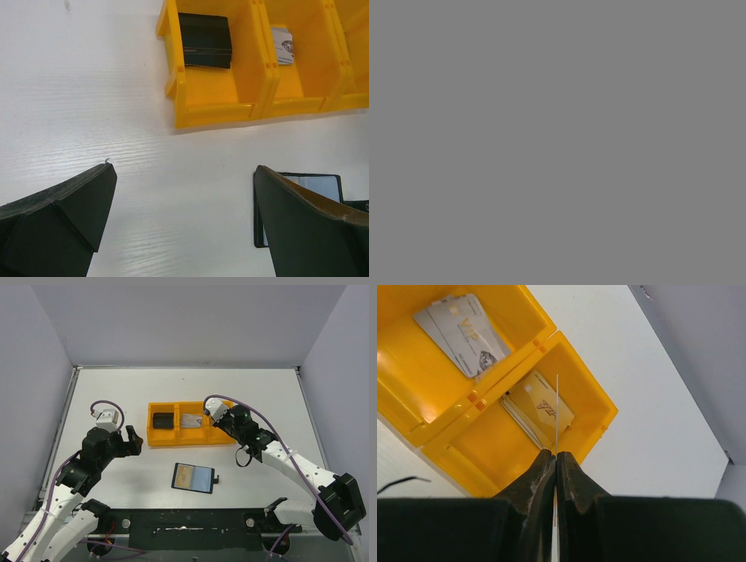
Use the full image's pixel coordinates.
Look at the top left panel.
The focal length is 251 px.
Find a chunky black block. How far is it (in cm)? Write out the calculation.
Location: (204, 40)
Edge pixels: (203, 66), (206, 15)
Span in the image = sqrt((206 - 203)^2 + (66 - 15)^2) = 51 px
Physical span ≈ 7.4 cm
Depth = focal length * physical span / span in the image = 251 * 7.4 / 51 = 36.4 cm
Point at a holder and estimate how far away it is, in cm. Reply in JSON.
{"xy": [322, 185], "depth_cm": 38.5}
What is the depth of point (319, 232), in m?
0.071
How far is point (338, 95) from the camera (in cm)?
36.2
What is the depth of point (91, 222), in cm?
11.5
